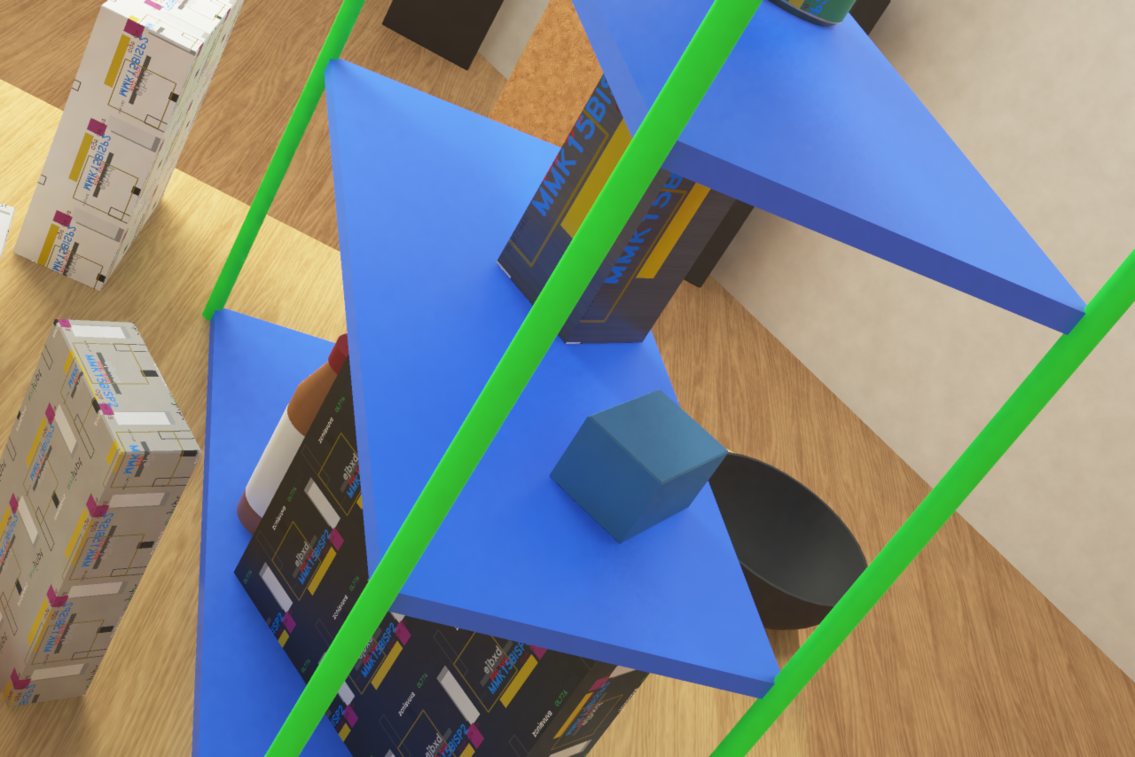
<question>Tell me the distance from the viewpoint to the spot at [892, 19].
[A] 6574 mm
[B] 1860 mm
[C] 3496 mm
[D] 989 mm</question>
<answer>C</answer>
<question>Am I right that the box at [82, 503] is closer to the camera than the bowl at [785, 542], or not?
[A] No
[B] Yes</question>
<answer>B</answer>
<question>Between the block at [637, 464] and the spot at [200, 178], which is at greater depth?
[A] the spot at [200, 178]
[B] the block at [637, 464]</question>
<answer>A</answer>
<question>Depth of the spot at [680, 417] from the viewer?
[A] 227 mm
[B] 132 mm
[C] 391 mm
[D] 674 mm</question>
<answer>D</answer>
